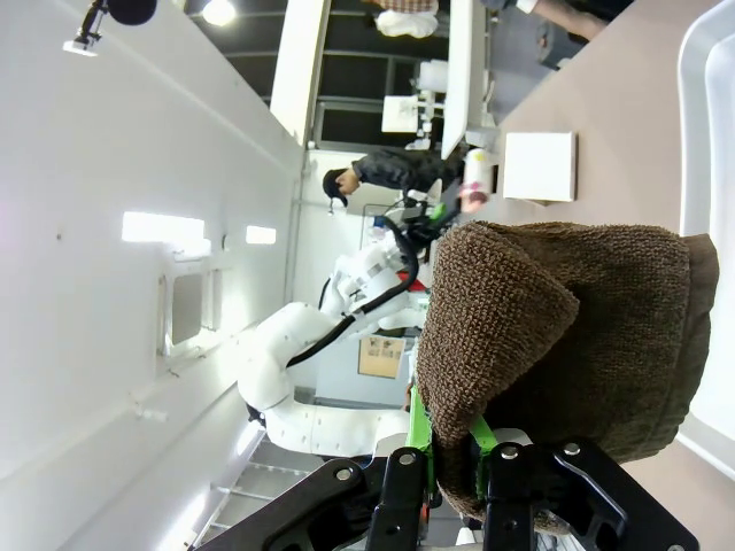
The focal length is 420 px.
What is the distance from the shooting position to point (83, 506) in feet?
5.403

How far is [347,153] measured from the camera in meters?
6.002

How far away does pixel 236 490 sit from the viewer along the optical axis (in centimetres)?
364.0

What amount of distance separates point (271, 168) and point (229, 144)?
49.93 inches

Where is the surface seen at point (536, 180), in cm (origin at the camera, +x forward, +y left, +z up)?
(57.2, -26.0, 15.9)

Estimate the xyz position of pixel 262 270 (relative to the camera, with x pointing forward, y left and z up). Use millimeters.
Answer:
(4700, 1129, 202)

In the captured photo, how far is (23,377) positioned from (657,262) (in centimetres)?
202.0

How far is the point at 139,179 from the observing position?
220.6 centimetres

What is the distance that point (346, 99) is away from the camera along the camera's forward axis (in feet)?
19.405

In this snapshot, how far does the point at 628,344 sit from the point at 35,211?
1.985 m

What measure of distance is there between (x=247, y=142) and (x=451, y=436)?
4201mm

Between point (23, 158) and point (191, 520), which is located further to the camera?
point (191, 520)

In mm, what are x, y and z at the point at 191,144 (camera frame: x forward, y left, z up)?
(2770, 1240, 1051)

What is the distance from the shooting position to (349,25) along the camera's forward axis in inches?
222.66

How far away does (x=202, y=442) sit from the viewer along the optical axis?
128.59 inches

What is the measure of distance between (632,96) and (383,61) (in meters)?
6.279

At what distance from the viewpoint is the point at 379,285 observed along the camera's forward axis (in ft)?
3.405

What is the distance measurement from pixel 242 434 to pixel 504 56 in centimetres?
482.3

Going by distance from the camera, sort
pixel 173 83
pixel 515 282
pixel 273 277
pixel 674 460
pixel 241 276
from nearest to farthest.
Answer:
pixel 515 282 → pixel 674 460 → pixel 173 83 → pixel 241 276 → pixel 273 277

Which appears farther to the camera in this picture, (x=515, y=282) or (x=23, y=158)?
(x=23, y=158)

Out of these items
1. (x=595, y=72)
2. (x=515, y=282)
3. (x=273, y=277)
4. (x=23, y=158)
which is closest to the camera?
(x=515, y=282)

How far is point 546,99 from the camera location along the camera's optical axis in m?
0.674
